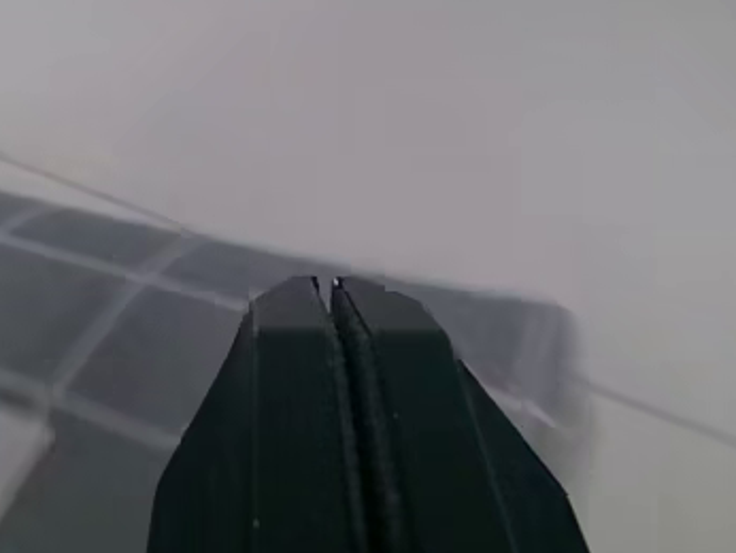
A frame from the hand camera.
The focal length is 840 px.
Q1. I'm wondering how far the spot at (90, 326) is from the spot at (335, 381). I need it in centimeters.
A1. approximately 11.5 cm

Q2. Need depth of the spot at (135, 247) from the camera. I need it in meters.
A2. approximately 0.207 m

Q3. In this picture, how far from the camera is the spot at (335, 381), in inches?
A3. approximately 2.9 in

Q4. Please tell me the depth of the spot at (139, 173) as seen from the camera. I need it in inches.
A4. approximately 11.0 in

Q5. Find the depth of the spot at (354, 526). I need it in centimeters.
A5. approximately 6.2 cm

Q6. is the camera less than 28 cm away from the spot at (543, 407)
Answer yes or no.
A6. yes

